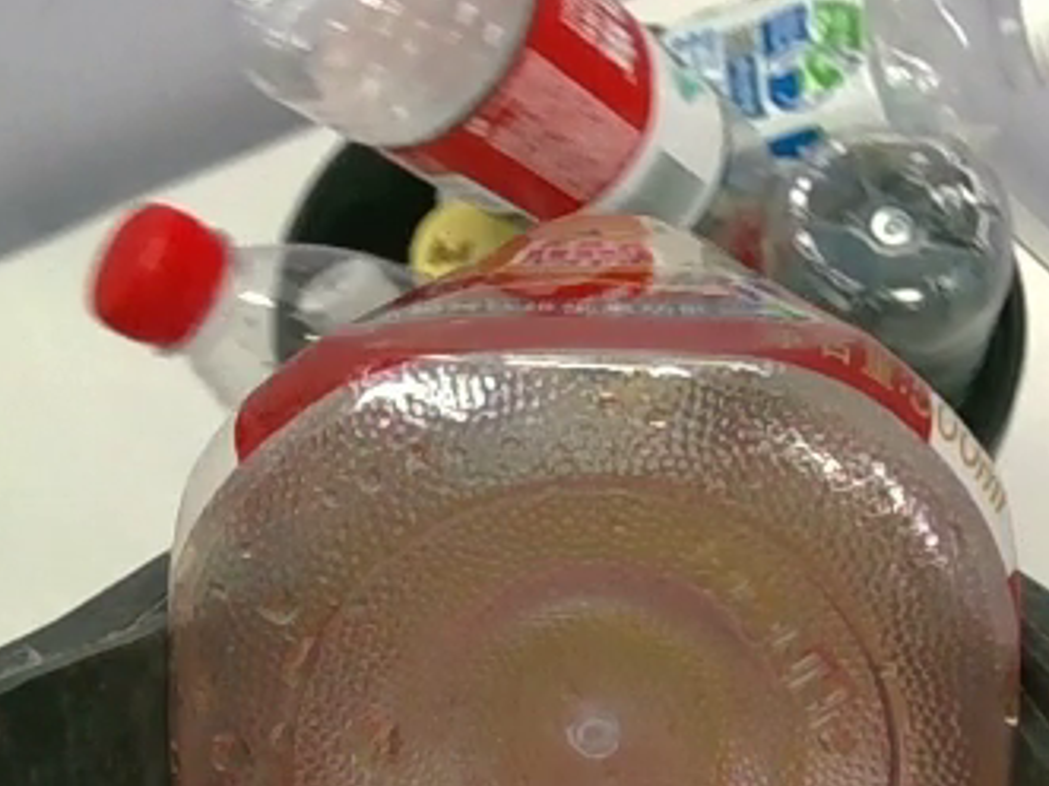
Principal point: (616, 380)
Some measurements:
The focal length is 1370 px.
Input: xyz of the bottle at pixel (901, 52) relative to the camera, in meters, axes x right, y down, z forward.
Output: (0.086, -0.099, 0.410)
